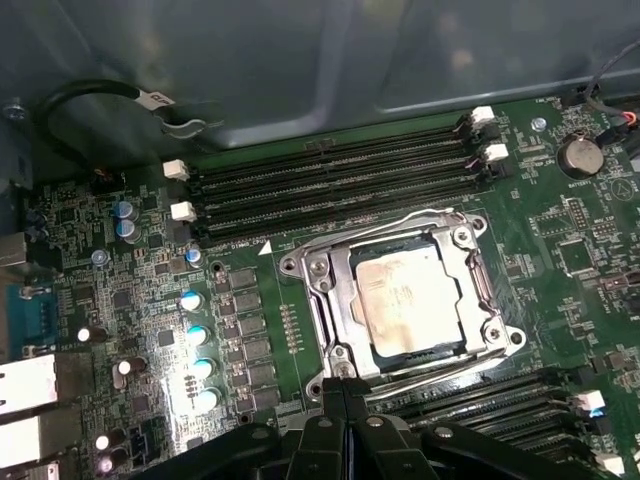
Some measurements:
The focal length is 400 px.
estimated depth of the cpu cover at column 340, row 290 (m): 0.175
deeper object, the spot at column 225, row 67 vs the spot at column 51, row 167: spot at column 51, row 167
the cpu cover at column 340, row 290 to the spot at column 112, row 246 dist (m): 0.105
